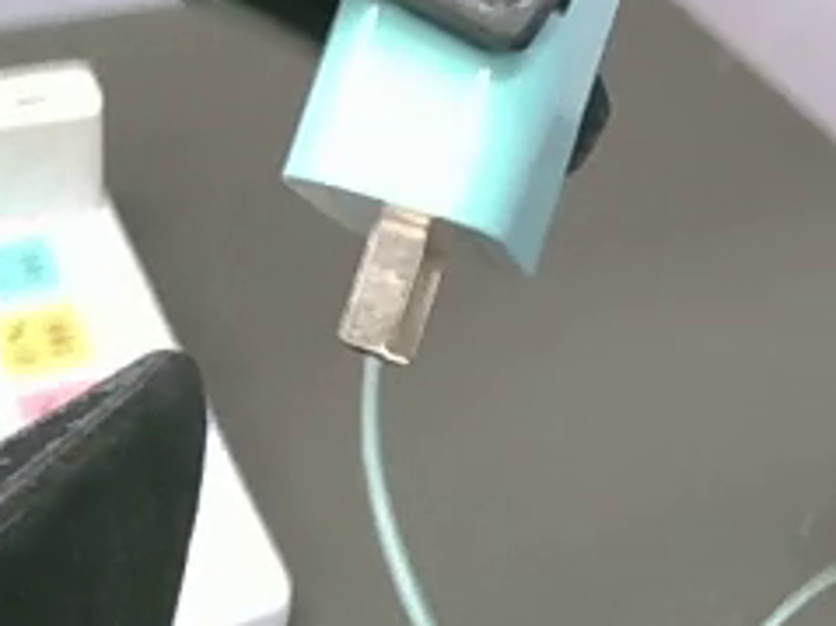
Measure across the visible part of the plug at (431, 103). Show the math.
Physical size ≈ 3.0 cm
Opposite edges: (319, 69), (573, 148)
Apparent size = √((573 − 319)² + (148 − 69)²) = 266 px
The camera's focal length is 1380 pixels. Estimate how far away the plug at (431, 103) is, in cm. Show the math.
Depth = focal length × physical size / apparent size = 1380 × 3.0 / 266 = 15.6 cm
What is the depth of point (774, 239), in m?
0.75
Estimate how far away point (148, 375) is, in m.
0.13
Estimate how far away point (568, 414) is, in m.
0.61
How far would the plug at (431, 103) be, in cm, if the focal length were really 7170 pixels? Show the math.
Depth = focal length × physical size / apparent size = 7170 × 3.0 / 266 = 80.9 cm
